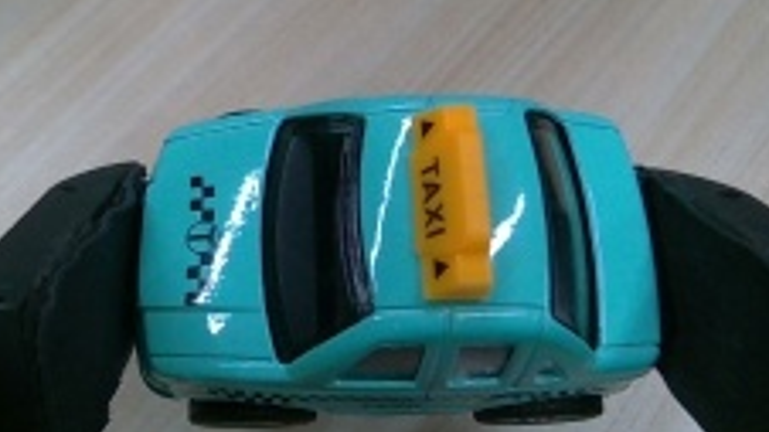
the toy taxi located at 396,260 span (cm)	6.0
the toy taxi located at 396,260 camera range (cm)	7.7
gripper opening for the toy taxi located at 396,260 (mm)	35
